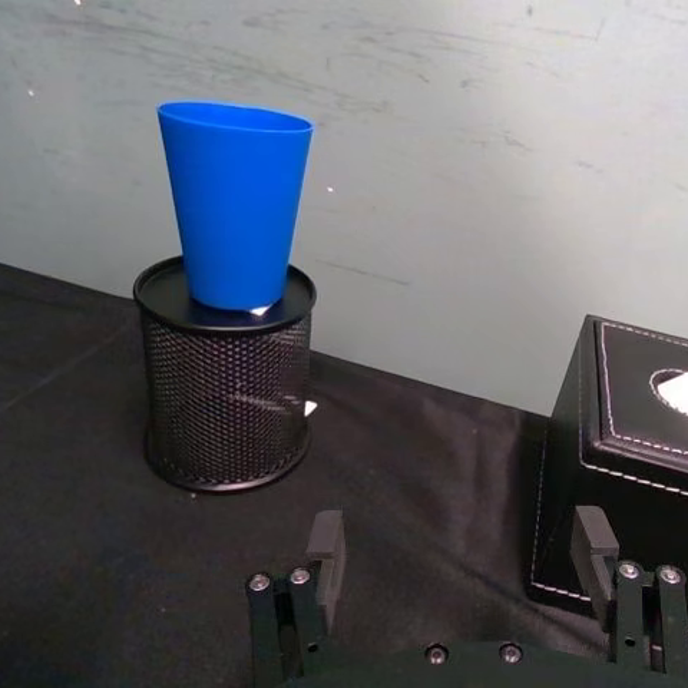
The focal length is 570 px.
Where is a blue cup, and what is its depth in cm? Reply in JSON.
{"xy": [235, 156], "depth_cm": 21.4}
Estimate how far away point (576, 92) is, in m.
0.53
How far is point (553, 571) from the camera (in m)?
0.25
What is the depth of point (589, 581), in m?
0.14
